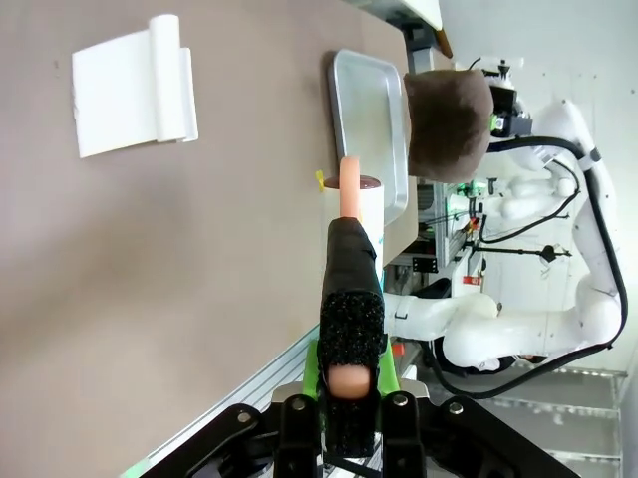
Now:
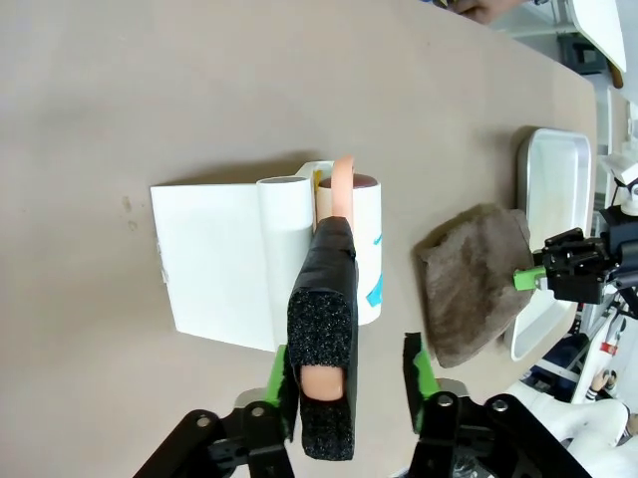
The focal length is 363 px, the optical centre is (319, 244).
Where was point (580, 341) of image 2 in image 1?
[443, 285]
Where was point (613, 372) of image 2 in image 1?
hidden
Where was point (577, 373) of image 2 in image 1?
hidden
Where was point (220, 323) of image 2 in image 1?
[117, 132]
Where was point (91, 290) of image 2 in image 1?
[23, 122]
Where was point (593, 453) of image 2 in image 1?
[472, 329]
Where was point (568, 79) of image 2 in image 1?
[374, 24]
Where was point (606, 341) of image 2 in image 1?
[468, 275]
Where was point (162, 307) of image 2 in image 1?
[72, 138]
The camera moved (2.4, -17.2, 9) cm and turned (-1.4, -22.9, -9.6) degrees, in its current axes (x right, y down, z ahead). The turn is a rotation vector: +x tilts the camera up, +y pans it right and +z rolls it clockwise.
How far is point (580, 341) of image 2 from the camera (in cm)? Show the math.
Same point in image 1: (443, 285)
Lens distortion: too large to triangulate
Depth by eye ≈ 188.4 cm
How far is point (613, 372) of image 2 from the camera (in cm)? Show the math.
Same point in image 1: hidden, so can't triangulate
Depth by eye ≈ 180.0 cm
